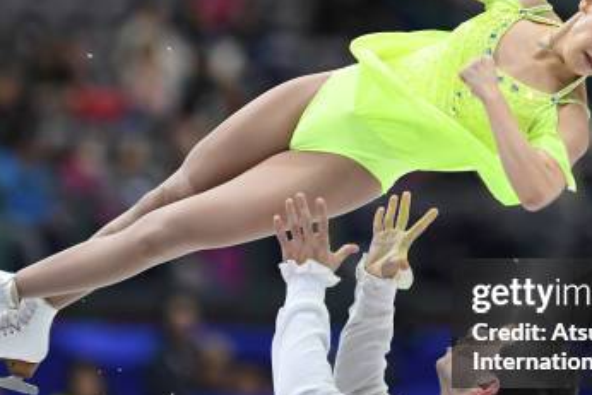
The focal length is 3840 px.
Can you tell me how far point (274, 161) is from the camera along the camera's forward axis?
10565mm

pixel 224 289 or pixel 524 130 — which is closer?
pixel 524 130

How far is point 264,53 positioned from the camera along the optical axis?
63.9ft

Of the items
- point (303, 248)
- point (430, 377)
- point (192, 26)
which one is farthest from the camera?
point (192, 26)

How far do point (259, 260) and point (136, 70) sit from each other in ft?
4.76

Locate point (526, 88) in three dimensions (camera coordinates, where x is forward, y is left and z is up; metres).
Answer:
(10.31, -0.62, 0.29)

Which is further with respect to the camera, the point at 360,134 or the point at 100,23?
the point at 100,23

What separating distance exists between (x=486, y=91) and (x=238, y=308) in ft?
27.4

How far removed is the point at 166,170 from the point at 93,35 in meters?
3.64

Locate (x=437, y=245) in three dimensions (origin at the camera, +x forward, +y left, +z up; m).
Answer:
(18.27, -0.67, -0.23)

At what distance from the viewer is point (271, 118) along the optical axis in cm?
1075

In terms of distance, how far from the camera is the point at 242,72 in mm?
18367

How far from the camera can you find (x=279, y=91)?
1088 cm

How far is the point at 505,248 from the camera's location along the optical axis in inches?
728

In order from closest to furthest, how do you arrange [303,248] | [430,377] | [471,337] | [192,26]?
1. [303,248]
2. [471,337]
3. [430,377]
4. [192,26]

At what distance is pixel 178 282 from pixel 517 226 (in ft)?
6.27

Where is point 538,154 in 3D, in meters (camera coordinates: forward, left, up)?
(9.67, -0.61, 0.11)

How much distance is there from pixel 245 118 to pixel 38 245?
6017 mm

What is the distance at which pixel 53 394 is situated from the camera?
16079 mm

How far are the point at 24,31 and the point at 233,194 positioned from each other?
9898 millimetres

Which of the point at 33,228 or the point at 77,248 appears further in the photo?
the point at 33,228

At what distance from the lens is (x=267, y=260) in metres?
17.8

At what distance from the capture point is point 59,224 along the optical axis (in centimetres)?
1685
